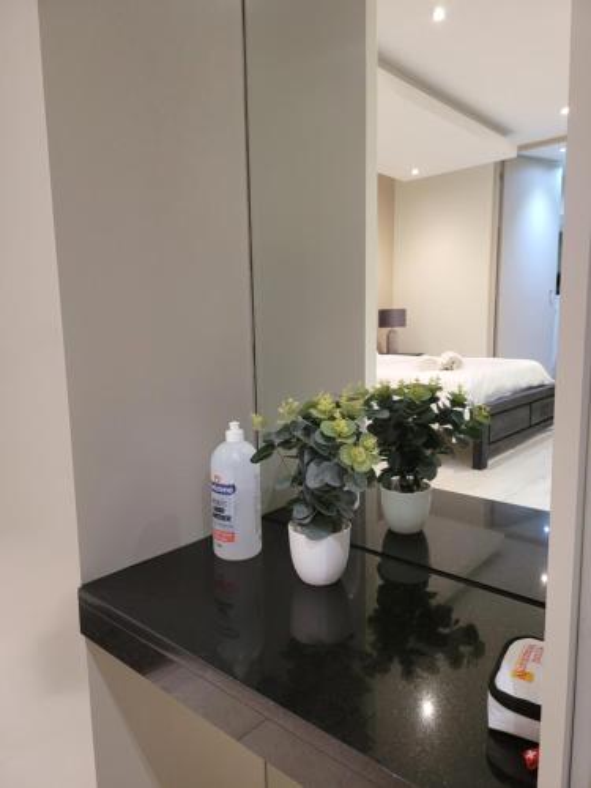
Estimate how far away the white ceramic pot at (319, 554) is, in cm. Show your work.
Edge pixels: (289, 523), (339, 579)
True size: about 12.3 cm
Size in the image = sqrt((339 - 289)^2 + (579 - 523)^2) = 75 px
Focal length: about 540 px
Depth = focal length * true size / size in the image = 540 * 12.3 / 75 = 88.6 cm
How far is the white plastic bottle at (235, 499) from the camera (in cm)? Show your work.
Edge pixels: (233, 420), (237, 561)
True size: about 25.1 cm
Size in the image = sqrt((237 - 233)^2 + (561 - 420)^2) = 141 px
Depth = focal length * true size / size in the image = 540 * 25.1 / 141 = 96.1 cm
